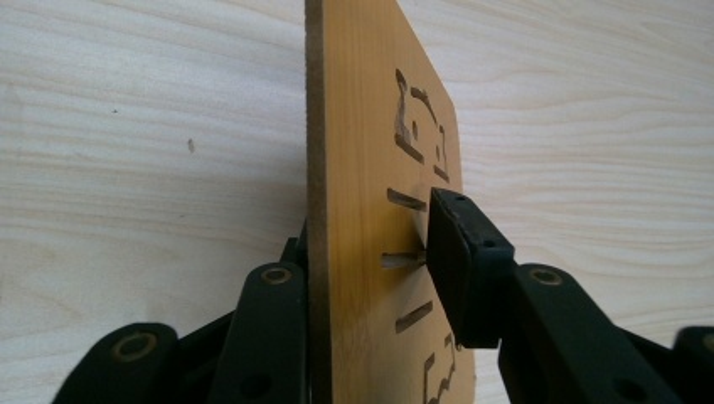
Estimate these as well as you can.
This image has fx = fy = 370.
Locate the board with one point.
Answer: 362,169
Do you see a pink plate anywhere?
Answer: No.
